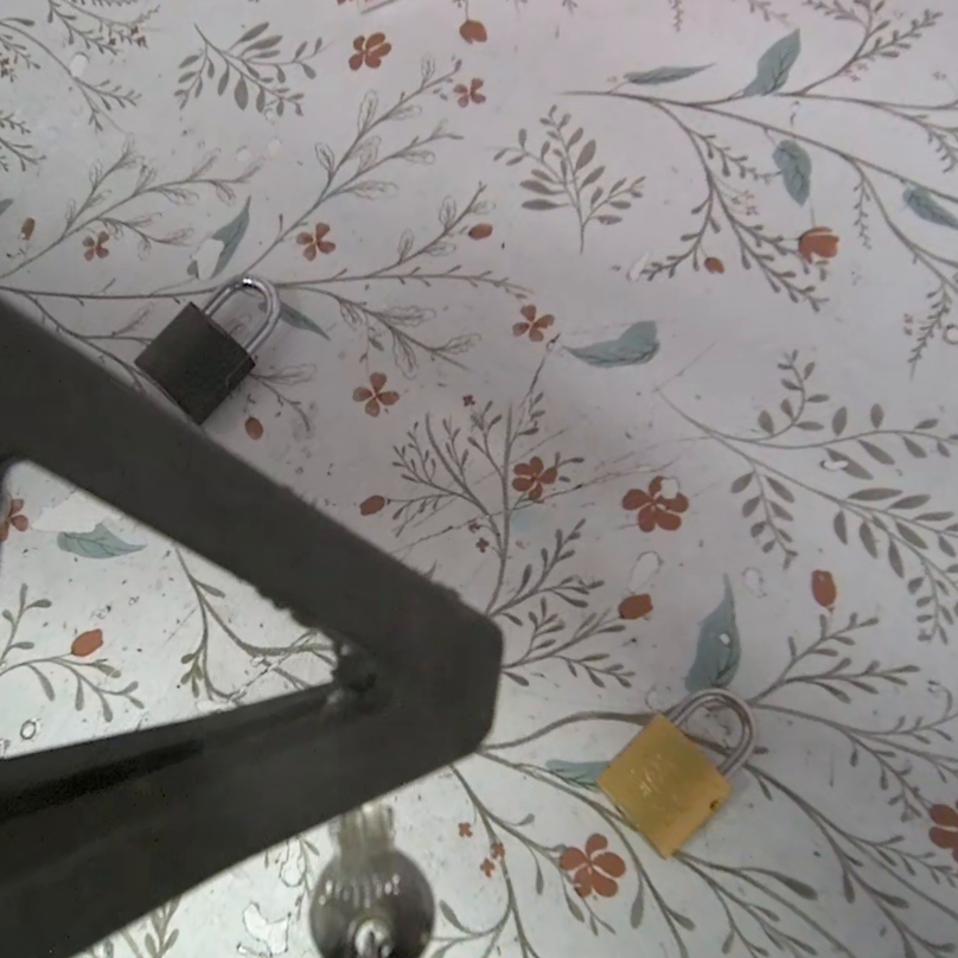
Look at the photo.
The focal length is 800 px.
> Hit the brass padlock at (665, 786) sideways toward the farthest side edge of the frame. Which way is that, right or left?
Left.
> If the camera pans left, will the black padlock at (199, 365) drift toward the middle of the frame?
Yes.
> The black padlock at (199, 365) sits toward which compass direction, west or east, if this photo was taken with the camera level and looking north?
West.
